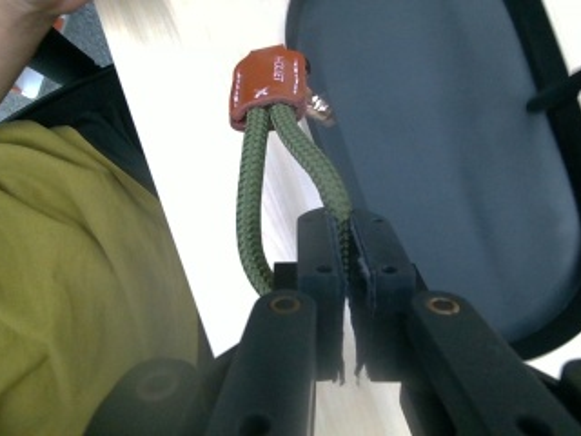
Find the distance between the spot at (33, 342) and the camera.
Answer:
approximately 33.9 cm
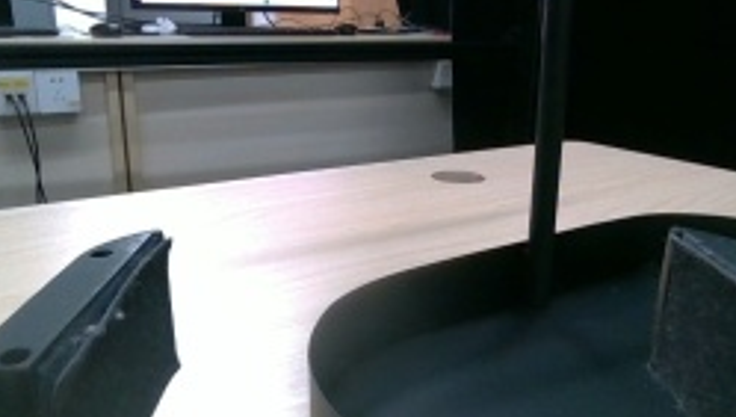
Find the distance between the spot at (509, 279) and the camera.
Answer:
approximately 30.9 cm
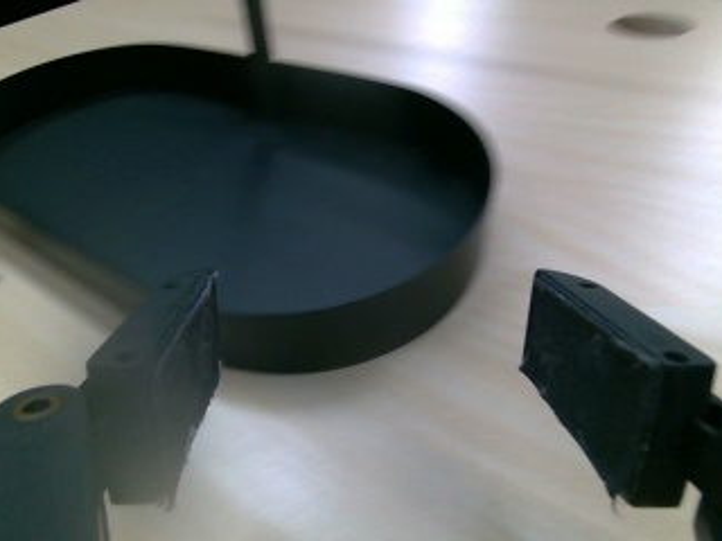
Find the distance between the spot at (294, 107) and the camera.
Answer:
approximately 27.1 cm
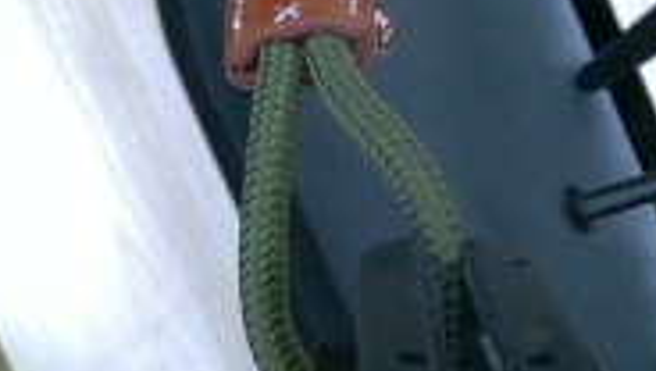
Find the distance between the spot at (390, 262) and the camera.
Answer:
approximately 10.9 cm
